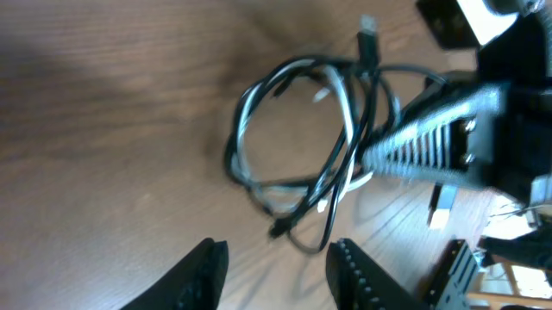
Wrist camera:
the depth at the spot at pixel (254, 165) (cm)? 32.7 centimeters
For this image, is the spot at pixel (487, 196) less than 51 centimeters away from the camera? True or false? false
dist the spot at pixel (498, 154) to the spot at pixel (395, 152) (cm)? 5.8 centimeters
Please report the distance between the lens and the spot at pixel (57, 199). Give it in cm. 21.7 centimeters
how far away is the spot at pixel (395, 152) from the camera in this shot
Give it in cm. 17.2 centimeters
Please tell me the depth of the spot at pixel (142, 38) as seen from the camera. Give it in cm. 28.5 centimeters
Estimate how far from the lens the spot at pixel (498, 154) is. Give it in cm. 16.3 centimeters
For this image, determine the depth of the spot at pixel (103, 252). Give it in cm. 22.6 centimeters
